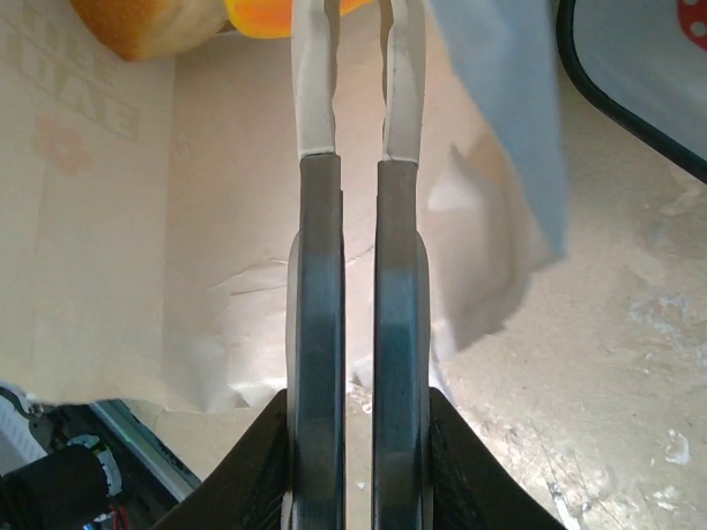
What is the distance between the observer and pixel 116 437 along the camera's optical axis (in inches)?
14.61

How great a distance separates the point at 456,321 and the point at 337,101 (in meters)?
0.13

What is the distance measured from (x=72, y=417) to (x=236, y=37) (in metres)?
0.34

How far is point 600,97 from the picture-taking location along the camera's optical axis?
6.79 inches

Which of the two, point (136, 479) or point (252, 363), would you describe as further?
point (136, 479)

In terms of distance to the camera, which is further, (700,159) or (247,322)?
(247,322)

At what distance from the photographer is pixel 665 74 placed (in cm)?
17.4

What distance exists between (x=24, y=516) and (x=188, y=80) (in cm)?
31.2

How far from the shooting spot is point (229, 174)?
0.29 m

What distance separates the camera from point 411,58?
83mm

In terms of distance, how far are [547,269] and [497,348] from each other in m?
0.05

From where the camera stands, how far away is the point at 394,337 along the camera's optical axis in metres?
0.07

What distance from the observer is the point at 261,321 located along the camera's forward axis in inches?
11.20

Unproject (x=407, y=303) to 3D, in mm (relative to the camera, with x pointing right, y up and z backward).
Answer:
(9, -6, -76)

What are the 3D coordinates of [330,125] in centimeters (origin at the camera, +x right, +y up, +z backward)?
(-0.4, 2.6, -8.2)

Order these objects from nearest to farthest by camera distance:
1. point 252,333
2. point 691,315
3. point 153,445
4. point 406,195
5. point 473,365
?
point 406,195
point 691,315
point 473,365
point 252,333
point 153,445

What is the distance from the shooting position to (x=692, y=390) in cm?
18.5

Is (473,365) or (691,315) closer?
(691,315)

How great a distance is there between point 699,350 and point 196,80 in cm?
30.5

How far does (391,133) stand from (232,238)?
223mm

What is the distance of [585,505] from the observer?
20.9cm

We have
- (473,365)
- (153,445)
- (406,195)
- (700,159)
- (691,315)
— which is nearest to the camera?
(406,195)

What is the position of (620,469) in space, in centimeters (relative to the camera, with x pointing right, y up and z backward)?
(11.9, -9.1, -20.1)
